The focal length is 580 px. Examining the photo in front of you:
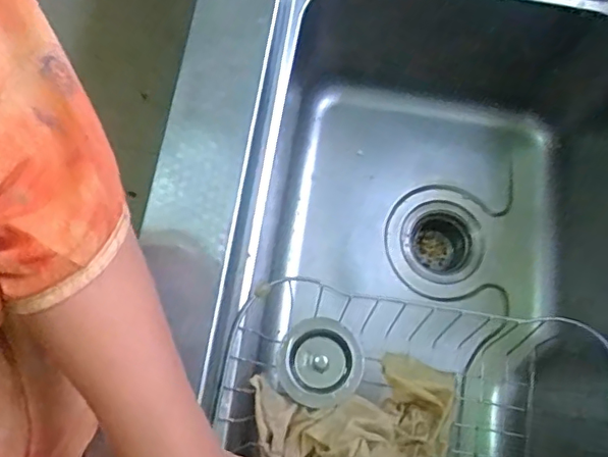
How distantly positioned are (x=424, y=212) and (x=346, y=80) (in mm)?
211

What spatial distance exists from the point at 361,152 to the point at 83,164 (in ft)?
1.936

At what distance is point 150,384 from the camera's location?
0.941 ft

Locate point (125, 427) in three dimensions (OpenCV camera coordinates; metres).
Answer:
(-0.085, 0.095, 0.277)

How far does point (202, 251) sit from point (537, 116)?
486 millimetres

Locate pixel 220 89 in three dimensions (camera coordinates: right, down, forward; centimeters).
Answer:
(-8.1, -13.5, 56.1)

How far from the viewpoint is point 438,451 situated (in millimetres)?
556

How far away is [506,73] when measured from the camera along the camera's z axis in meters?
0.721

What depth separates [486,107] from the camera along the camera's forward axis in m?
0.771

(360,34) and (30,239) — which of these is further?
(360,34)

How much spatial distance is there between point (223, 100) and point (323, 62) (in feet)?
0.860

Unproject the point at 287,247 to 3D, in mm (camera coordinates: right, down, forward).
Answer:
(-21, 24, 740)

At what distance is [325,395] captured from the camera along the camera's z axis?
57.0cm

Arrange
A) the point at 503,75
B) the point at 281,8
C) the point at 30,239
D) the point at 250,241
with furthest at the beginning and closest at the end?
the point at 503,75
the point at 281,8
the point at 250,241
the point at 30,239

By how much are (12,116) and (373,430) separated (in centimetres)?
42.2

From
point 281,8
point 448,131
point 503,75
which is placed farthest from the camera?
point 448,131

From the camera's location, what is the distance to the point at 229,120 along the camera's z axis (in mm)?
552

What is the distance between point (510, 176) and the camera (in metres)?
0.795

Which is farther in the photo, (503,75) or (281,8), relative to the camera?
(503,75)

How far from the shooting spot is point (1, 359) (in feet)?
1.062

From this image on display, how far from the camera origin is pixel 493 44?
0.692 m

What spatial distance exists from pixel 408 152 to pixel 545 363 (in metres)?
0.369

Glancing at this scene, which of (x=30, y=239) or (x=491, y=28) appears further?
(x=491, y=28)
